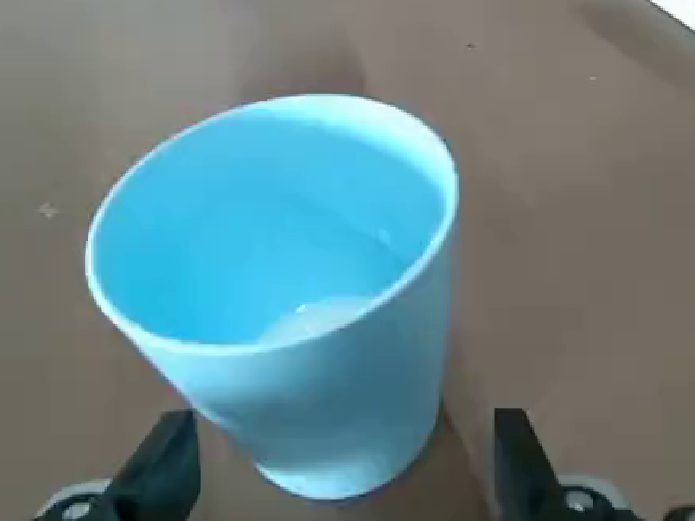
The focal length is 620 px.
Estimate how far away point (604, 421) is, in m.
0.168
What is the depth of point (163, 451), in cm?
12.4
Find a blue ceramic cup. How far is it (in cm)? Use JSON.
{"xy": [270, 254], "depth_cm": 17.7}
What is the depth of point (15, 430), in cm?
19.0
